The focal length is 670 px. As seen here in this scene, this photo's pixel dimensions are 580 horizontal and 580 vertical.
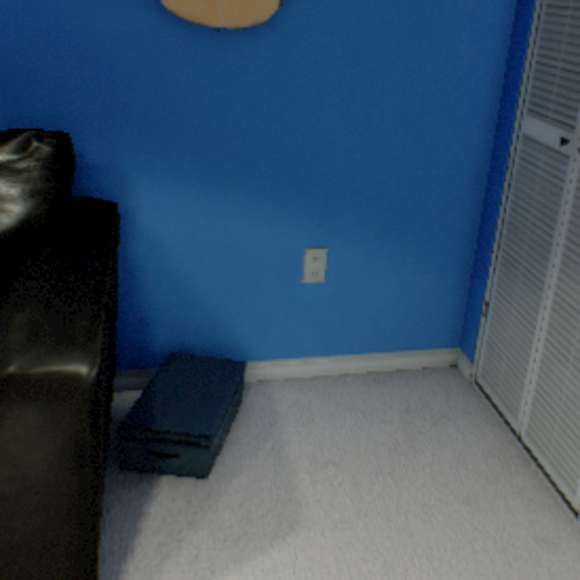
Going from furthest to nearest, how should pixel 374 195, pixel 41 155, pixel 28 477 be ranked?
pixel 374 195 > pixel 41 155 > pixel 28 477

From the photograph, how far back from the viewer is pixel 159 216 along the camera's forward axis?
7.45 feet

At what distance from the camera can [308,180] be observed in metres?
2.29

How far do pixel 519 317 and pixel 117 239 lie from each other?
129 centimetres

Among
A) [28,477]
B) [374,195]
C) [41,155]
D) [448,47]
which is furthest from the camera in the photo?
[374,195]

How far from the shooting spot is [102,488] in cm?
173

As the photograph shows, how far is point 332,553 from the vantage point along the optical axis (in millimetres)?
1884

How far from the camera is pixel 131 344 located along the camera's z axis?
2450mm

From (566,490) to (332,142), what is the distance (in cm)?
132

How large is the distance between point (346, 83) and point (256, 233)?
0.59 m

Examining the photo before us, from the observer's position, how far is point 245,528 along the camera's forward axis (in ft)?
6.45

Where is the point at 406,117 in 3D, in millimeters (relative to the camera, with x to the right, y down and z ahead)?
(402, -602, 2250)

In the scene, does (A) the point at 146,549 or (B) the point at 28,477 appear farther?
(A) the point at 146,549

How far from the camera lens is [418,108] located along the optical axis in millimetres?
2242

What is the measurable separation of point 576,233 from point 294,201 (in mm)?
947

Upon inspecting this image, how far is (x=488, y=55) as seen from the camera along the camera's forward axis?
220 centimetres

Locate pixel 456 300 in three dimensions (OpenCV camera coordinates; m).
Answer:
(0.66, 0.04, 2.61)

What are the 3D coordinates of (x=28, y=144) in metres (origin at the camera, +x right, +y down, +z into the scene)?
(-0.64, -0.38, 1.83)

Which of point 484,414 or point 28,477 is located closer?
point 28,477

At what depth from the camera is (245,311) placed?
2469 mm

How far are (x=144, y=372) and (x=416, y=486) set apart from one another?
1.00 meters

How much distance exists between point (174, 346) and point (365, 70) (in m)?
1.14

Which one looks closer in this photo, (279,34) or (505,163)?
(279,34)
